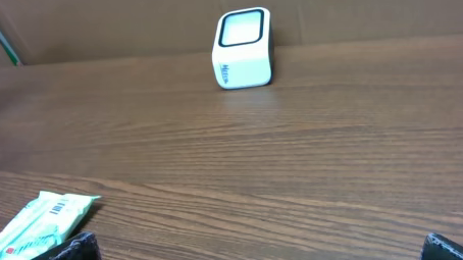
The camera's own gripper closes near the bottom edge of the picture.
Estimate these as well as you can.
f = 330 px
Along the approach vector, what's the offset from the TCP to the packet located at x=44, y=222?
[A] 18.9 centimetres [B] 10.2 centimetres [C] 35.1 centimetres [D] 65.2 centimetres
A
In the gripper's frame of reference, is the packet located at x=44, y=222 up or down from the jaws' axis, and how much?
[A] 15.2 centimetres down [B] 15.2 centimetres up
A
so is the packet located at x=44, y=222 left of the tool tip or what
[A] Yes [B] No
A
